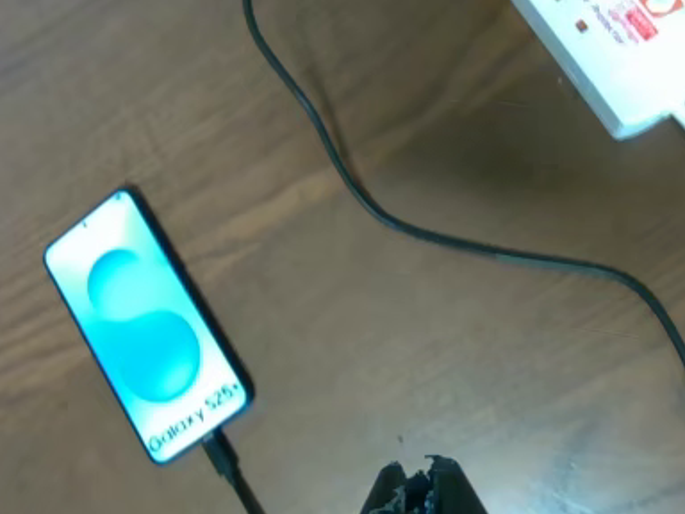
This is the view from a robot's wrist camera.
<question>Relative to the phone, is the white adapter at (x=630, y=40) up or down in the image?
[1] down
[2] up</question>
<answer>2</answer>
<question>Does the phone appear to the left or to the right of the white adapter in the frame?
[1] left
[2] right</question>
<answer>1</answer>
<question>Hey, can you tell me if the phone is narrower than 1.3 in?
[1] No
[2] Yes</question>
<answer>1</answer>
